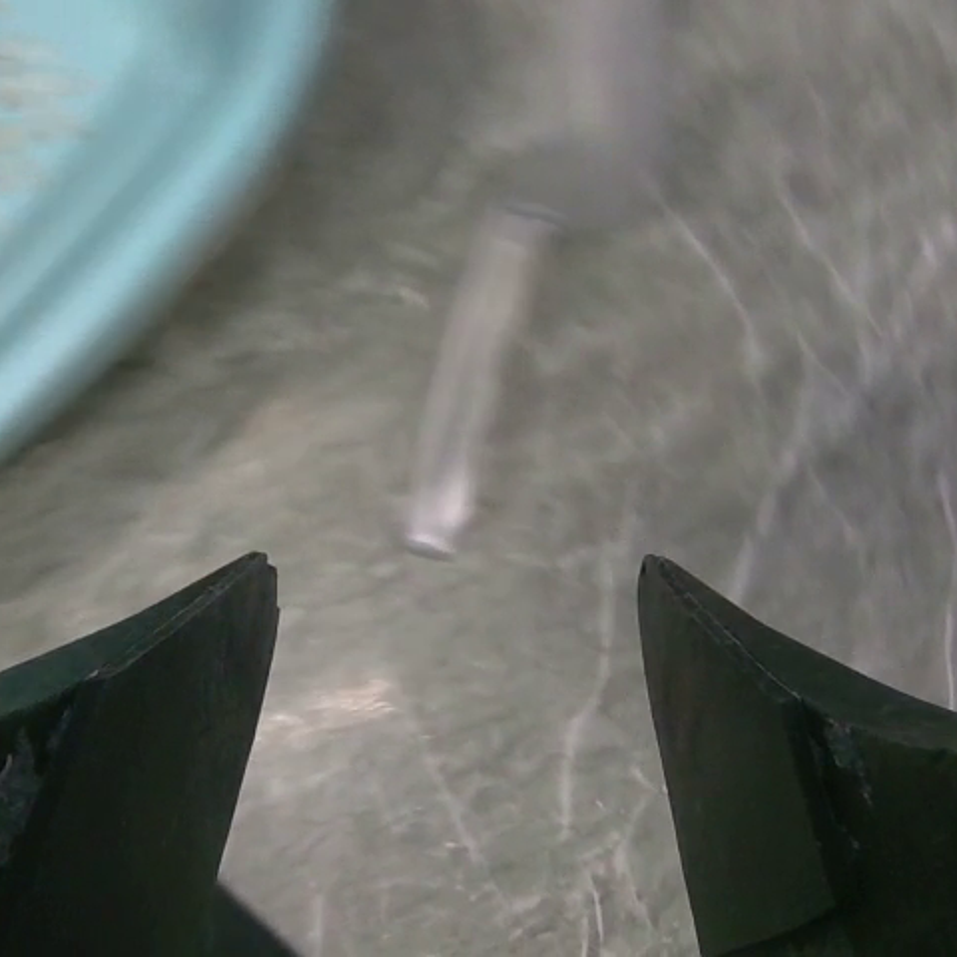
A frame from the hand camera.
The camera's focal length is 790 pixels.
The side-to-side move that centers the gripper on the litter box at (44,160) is 9 centimetres left.
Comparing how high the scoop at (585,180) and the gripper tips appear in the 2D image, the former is higher.
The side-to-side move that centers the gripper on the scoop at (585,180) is 4 centimetres right.
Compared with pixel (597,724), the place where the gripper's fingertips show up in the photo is higher.
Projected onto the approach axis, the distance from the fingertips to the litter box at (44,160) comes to 8 centimetres.
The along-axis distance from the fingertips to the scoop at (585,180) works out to 17 centimetres.
